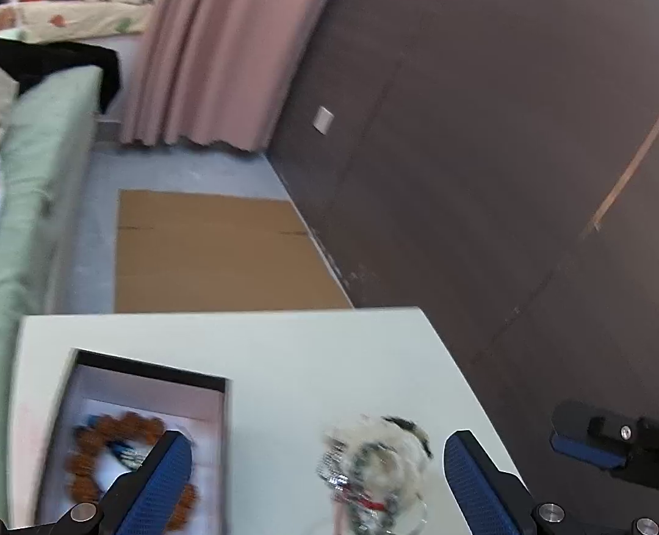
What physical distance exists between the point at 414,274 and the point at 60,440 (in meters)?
0.889

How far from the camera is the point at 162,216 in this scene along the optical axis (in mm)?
1159

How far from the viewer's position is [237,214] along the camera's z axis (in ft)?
4.354

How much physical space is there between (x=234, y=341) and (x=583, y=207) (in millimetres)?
645

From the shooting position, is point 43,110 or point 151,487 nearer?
point 151,487

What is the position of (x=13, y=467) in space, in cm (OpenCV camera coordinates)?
(-21.0, 12.0, 15.4)

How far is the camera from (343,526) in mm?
225

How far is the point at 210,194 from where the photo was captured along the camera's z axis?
1376 mm

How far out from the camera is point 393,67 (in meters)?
1.046

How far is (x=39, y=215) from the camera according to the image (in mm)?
389

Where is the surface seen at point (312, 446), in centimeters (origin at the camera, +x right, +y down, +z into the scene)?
(-1.3, 14.0, 27.1)

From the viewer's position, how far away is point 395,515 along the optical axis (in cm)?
24.6

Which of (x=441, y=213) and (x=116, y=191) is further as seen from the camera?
(x=116, y=191)

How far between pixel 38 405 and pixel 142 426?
8.8 cm

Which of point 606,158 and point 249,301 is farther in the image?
point 249,301

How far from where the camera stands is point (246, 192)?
1481mm

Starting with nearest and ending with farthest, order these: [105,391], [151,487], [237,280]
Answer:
[151,487]
[105,391]
[237,280]

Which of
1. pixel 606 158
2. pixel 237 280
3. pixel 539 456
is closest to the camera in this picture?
pixel 606 158

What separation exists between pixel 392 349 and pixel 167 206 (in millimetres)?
1075

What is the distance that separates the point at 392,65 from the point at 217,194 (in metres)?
0.794

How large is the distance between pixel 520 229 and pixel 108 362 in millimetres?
744

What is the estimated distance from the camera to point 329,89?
1351 millimetres

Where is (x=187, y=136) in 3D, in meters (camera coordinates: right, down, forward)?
(-0.629, -0.617, 1.550)
